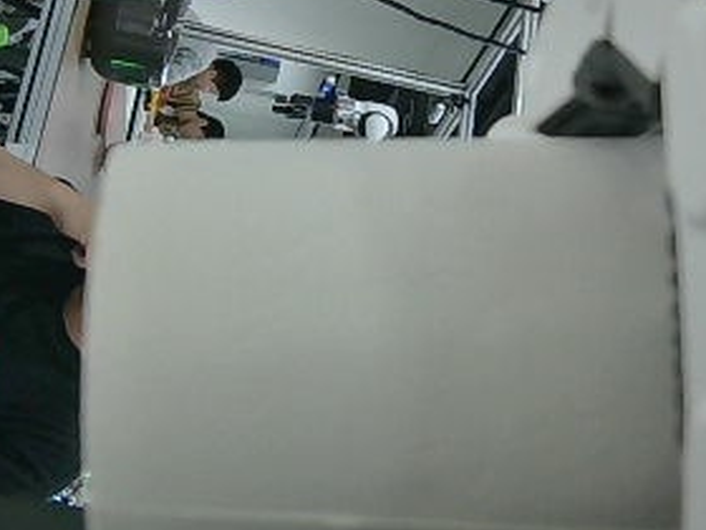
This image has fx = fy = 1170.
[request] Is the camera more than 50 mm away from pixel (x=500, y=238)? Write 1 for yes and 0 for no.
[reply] 1
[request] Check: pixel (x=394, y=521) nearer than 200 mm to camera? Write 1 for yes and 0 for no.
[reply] 1
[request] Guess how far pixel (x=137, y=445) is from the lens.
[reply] 105 mm
